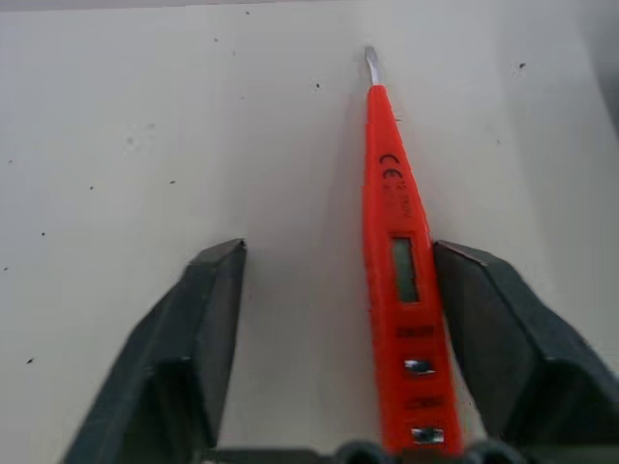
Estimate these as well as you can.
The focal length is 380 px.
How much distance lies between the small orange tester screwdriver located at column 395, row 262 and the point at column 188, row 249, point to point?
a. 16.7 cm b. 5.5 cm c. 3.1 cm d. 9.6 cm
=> b.
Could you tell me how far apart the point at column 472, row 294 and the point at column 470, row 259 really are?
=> 0.8 cm
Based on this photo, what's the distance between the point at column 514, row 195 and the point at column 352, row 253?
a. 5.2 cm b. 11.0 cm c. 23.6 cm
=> a.
